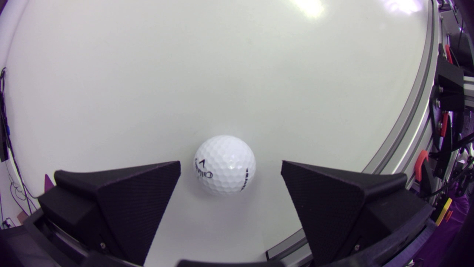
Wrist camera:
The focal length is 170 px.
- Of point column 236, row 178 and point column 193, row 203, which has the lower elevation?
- Point column 193, row 203
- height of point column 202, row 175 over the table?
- 39 millimetres
